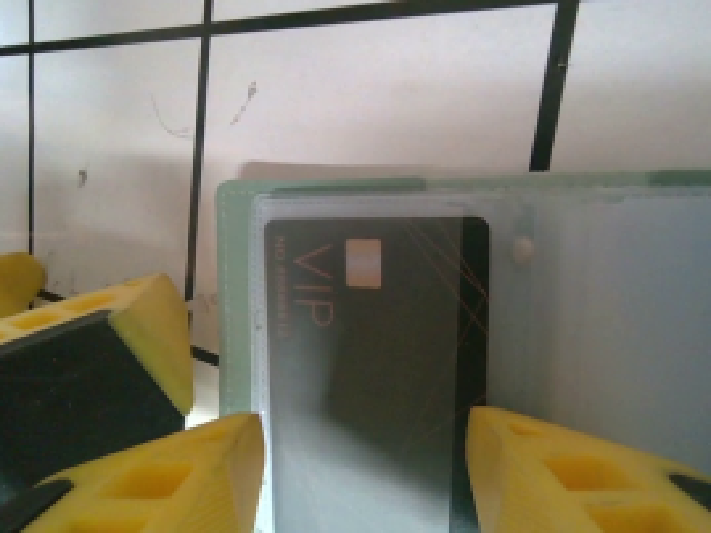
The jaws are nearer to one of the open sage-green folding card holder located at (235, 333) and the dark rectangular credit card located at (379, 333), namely the dark rectangular credit card.
